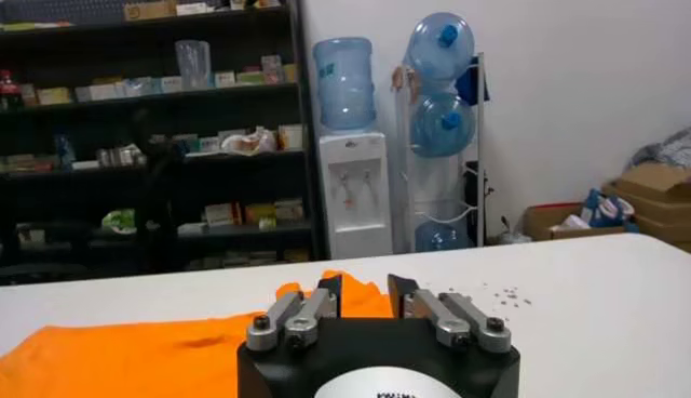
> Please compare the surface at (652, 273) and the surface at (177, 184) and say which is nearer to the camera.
The surface at (652, 273)
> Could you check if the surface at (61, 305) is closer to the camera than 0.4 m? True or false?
False
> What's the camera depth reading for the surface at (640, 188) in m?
Approximately 1.77 m
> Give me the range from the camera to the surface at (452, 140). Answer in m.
Approximately 1.48 m
